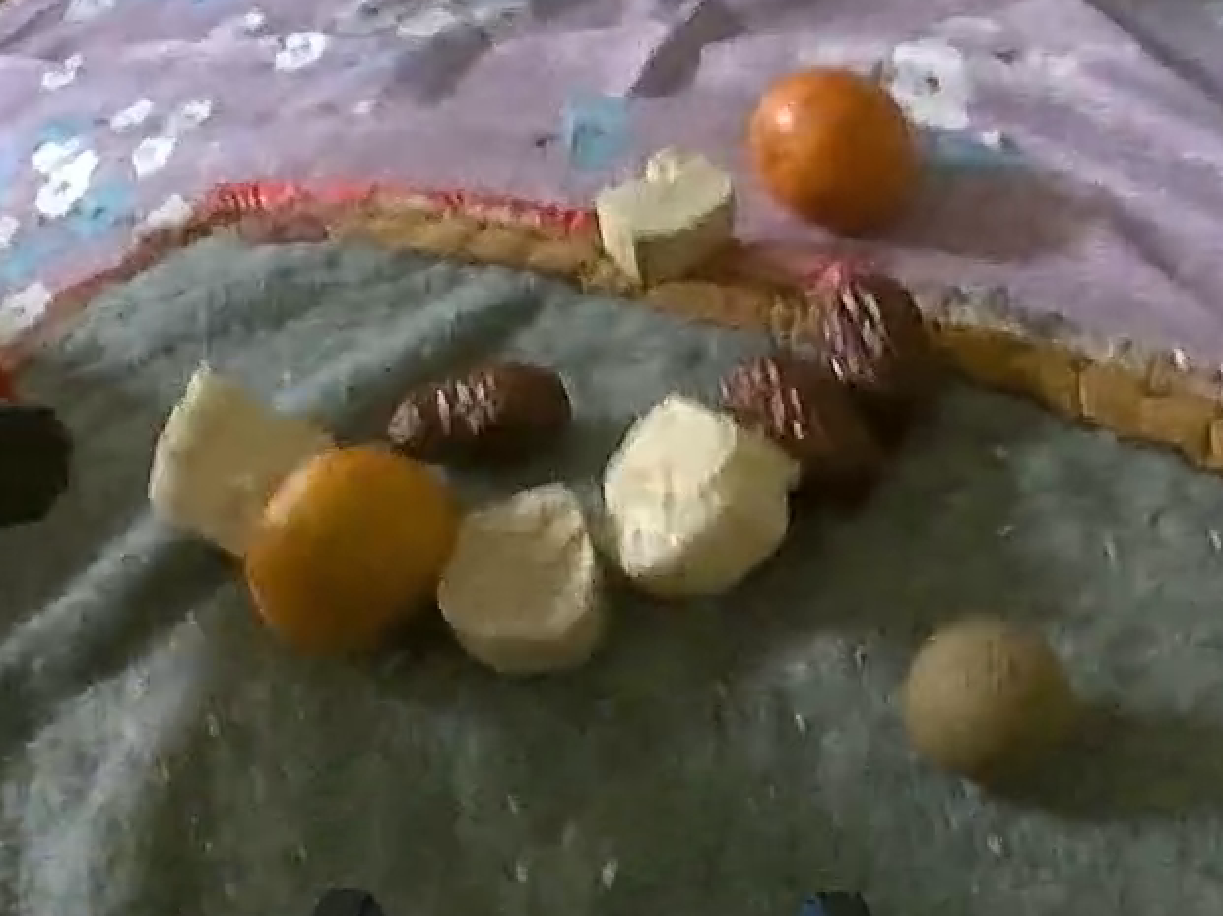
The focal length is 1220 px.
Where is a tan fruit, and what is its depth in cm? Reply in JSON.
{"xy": [989, 692], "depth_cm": 14.8}
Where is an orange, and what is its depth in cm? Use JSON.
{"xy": [349, 548], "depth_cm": 17.6}
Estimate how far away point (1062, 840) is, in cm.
15.2
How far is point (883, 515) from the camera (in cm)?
18.9
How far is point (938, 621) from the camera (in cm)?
17.6
